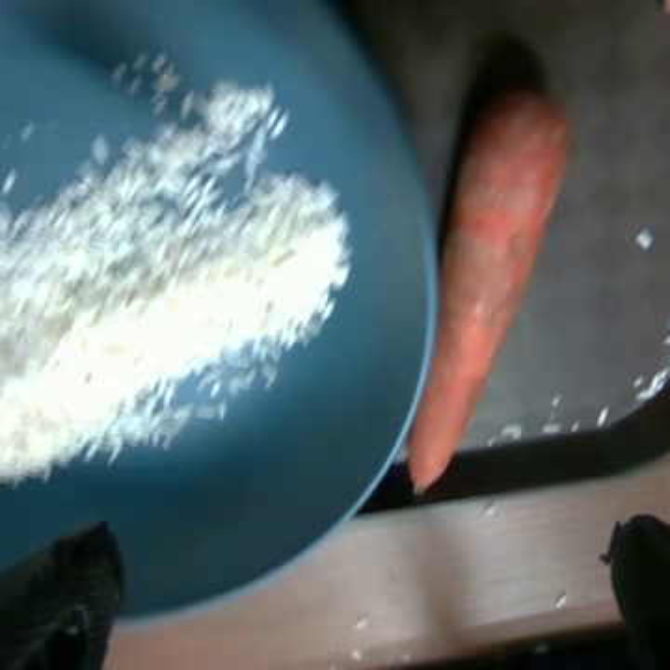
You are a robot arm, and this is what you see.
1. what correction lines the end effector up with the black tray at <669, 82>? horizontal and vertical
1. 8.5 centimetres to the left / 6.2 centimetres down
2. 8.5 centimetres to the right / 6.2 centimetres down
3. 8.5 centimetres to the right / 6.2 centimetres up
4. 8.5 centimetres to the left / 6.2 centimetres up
3
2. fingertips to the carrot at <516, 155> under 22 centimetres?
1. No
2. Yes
2
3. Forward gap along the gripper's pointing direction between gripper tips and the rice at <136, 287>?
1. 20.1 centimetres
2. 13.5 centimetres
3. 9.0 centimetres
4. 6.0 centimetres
3
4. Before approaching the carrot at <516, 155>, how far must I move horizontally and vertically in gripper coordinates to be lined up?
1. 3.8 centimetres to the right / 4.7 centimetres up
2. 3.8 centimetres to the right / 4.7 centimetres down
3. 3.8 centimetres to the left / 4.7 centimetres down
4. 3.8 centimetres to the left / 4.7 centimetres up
1
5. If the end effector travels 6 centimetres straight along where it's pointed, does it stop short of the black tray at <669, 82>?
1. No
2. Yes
2
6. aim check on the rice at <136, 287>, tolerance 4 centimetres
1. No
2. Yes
1
